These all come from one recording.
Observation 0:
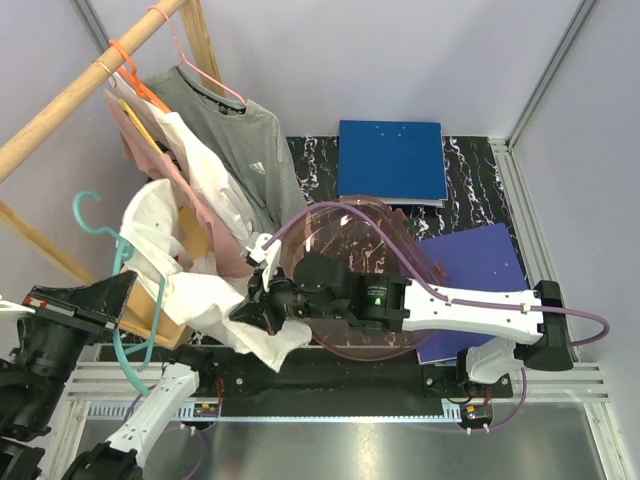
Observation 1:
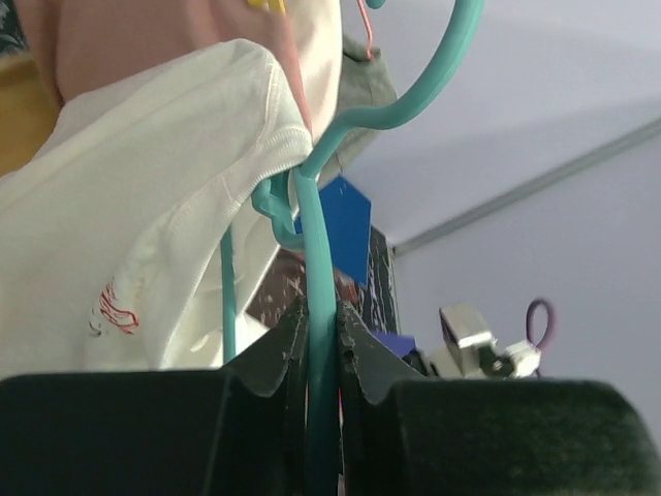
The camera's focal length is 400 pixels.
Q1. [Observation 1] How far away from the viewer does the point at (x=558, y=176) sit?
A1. 108.1 cm

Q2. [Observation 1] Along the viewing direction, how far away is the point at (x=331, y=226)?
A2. 96.0 cm

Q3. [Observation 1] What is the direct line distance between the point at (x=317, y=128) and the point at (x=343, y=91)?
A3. 14.5 cm

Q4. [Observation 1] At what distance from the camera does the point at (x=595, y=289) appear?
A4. 91.2 cm

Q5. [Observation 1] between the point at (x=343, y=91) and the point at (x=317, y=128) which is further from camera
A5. the point at (x=343, y=91)

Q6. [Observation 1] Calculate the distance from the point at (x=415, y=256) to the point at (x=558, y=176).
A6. 46.7 cm

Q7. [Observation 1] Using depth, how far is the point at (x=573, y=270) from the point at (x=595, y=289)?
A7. 6.9 cm

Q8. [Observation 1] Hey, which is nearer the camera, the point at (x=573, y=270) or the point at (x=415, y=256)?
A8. the point at (x=573, y=270)

